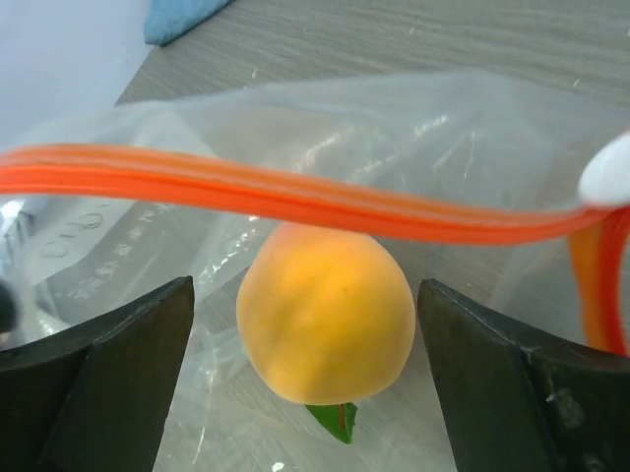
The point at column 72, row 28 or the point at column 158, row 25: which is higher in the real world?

The point at column 72, row 28.

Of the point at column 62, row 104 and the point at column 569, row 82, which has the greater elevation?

The point at column 62, row 104.

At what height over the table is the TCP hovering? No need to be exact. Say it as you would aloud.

Ninety-seven millimetres.

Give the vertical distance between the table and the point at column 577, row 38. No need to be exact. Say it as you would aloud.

Zero millimetres.

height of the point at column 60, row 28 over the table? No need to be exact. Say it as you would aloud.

Eighty-three millimetres.

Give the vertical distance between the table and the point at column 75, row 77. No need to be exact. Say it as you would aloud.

Forty millimetres.

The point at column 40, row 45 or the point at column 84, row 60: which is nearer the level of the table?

The point at column 84, row 60.

